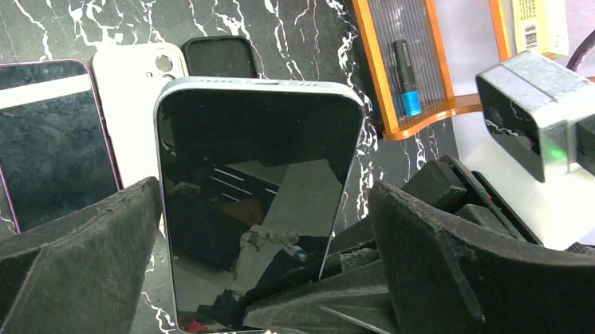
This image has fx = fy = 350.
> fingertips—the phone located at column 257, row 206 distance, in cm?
1.7
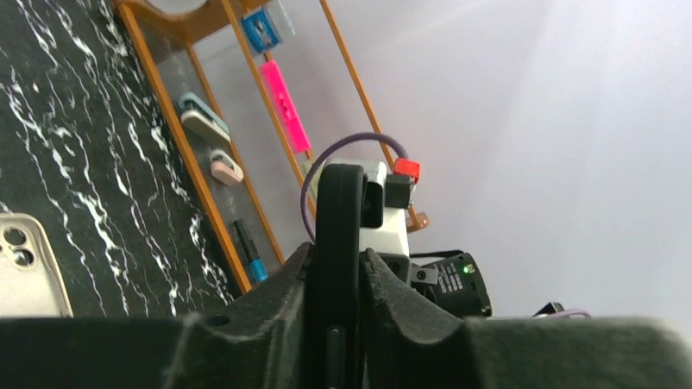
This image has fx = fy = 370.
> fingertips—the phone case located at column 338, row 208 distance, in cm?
4.7
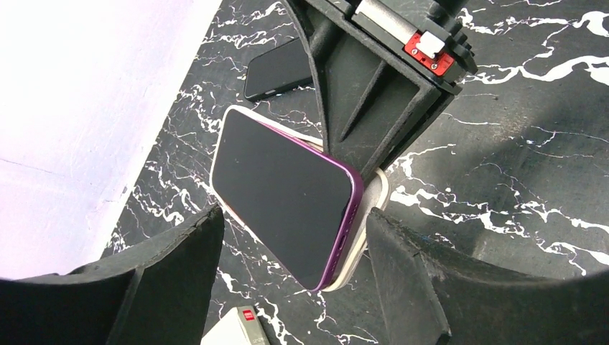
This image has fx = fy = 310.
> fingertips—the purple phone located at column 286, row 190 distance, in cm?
3.6
